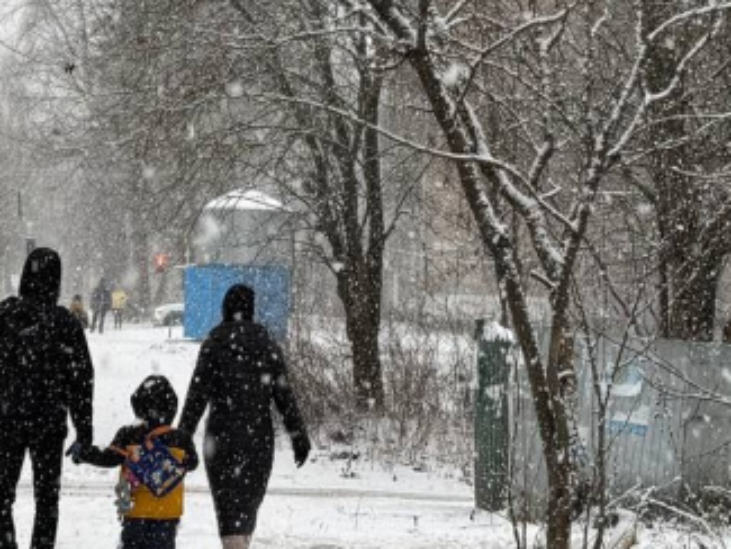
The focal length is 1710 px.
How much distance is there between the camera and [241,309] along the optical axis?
394 inches

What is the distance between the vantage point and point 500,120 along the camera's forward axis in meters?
10.9

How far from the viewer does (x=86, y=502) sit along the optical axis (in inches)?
583

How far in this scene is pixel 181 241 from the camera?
78.8ft

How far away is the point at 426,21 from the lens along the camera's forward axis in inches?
312

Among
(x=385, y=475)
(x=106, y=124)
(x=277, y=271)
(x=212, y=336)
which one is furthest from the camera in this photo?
(x=277, y=271)

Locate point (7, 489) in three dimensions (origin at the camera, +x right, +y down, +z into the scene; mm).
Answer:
(-1952, 1177, 9186)

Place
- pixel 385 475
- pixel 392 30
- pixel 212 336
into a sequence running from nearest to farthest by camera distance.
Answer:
pixel 392 30 < pixel 212 336 < pixel 385 475

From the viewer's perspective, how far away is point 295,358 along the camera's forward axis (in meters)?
21.8

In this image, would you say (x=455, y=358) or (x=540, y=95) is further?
(x=455, y=358)

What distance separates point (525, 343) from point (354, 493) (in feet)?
26.6

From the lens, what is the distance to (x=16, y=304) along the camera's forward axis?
30.5 feet

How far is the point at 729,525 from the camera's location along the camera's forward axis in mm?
12967

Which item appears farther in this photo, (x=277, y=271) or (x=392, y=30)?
(x=277, y=271)

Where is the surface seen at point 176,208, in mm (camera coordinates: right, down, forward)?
(-2457, -866, 22131)

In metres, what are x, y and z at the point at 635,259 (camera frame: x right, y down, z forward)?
(2.28, -0.12, 14.90)

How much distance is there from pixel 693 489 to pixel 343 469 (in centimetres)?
471

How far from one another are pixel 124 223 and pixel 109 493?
46690 millimetres

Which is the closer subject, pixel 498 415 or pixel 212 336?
pixel 212 336

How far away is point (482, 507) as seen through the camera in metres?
15.3

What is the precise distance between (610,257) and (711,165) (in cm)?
415

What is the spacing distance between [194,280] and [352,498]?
2446 centimetres

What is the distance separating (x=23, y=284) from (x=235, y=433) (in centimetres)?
153
